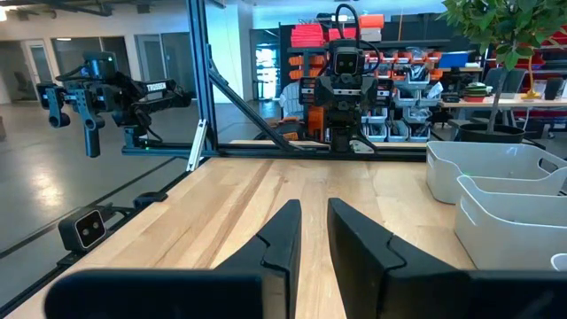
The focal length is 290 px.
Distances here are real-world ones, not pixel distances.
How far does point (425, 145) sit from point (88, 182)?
3076 millimetres

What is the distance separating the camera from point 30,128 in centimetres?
488.0

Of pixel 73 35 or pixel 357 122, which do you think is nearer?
pixel 357 122

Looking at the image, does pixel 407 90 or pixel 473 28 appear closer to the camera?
pixel 473 28

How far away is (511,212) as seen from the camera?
1.360 feet

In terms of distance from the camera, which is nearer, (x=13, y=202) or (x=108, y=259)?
(x=108, y=259)

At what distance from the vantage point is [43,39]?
4.550 meters

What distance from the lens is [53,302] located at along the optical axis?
3.6 cm

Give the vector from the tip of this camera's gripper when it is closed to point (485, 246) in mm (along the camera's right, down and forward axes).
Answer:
(221, 80, 218)

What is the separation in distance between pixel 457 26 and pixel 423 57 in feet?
5.591

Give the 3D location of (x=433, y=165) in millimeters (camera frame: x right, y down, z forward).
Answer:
(277, 8, 530)

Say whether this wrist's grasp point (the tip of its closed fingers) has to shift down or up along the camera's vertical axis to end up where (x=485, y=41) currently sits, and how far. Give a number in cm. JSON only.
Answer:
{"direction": "up", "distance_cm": 25.8}

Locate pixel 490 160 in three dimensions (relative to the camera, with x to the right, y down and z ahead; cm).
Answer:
(41.4, -0.1, 57.1)

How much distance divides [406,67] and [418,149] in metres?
1.625

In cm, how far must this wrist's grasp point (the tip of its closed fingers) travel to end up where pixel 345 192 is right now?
47.2

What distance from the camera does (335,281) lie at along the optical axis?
0.336 metres

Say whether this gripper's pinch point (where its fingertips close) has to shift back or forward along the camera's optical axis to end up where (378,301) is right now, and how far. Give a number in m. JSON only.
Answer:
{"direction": "back", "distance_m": 0.048}

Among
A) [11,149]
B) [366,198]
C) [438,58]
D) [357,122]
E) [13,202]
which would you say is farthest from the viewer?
[11,149]

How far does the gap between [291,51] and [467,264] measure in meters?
2.509

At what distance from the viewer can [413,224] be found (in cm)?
44.7

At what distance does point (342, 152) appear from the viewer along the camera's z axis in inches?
29.63

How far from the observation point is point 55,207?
2.295 meters

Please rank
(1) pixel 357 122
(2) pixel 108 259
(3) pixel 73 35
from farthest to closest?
(3) pixel 73 35, (1) pixel 357 122, (2) pixel 108 259

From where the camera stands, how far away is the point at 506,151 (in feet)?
1.838

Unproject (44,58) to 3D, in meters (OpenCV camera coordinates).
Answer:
(-3.895, -1.660, 4.607)

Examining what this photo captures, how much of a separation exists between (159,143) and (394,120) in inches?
78.02

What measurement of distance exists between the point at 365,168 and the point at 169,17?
5.066m
